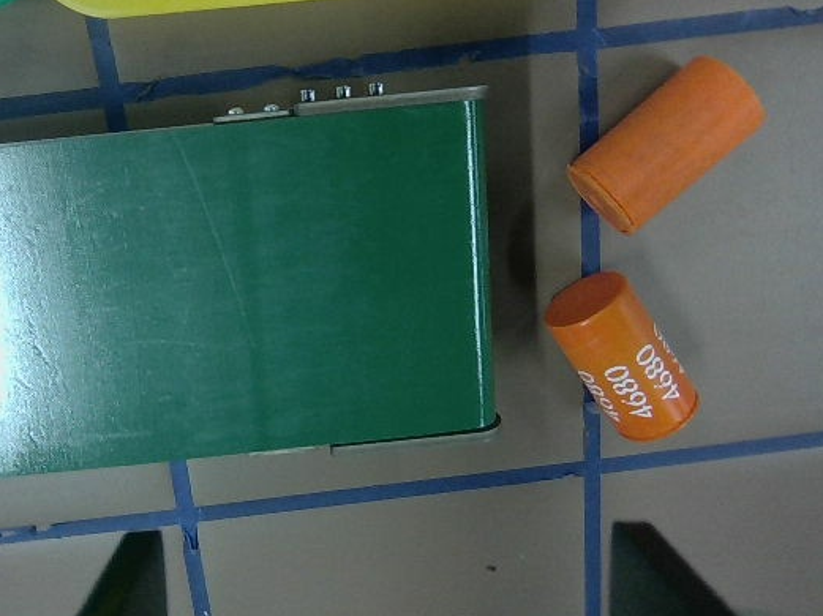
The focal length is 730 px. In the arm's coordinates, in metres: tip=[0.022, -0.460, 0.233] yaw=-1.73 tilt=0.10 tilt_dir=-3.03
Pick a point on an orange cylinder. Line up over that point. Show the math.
Orange cylinder: at (597, 318)
Where the gripper would land: (345, 329)
Error right in the picture ≈ 0.125 m
Error up in the picture ≈ -0.006 m
Picture right, in the arm's axes = (cos(yaw), sin(yaw)) = (cos(-1.73), sin(-1.73)) = (-0.159, -0.987)
Picture up, in the arm's axes = (-sin(yaw), cos(yaw)) = (0.987, -0.159)
Move = error right × picture right + error up × picture up = 0.125 × (-0.159, -0.987) + (-0.006) × (0.987, -0.159) = (-0.026, -0.122) m
New position = tip + move = (0.022, -0.460) + (-0.026, -0.122) = (-0.004, -0.582) m
Length of the move = √((-0.026)² + (-0.122)²) = 0.125 m
Already lined up (within 0.02 m)? 0.125 ≥ 0.02, so no
